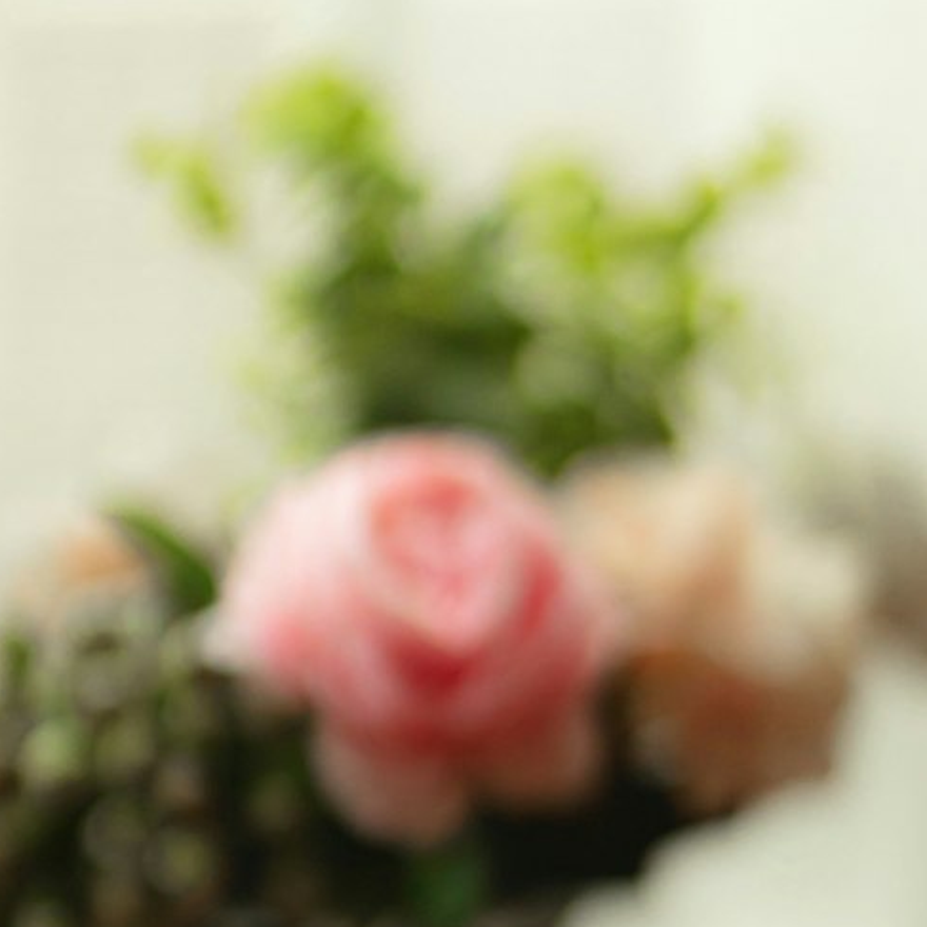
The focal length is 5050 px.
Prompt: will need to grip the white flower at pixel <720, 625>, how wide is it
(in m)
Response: approx. 0.070 m

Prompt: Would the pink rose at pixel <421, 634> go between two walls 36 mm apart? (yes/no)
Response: no

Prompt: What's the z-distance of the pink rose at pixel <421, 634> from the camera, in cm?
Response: approx. 96.8 cm

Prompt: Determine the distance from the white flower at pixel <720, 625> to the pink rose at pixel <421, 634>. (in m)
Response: approx. 0.069 m

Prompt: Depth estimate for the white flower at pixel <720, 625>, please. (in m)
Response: approx. 1.007 m

